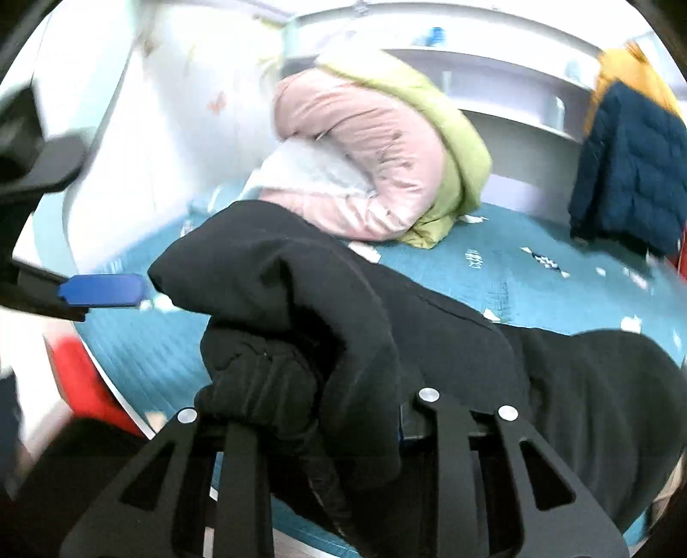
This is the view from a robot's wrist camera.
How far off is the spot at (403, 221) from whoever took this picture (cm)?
64.1 cm
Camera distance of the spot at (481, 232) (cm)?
84.5 cm
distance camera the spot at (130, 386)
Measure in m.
0.344 m
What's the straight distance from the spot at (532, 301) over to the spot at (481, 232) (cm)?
40.5 cm
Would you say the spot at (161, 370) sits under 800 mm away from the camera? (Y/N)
Y
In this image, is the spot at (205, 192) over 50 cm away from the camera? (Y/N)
Y
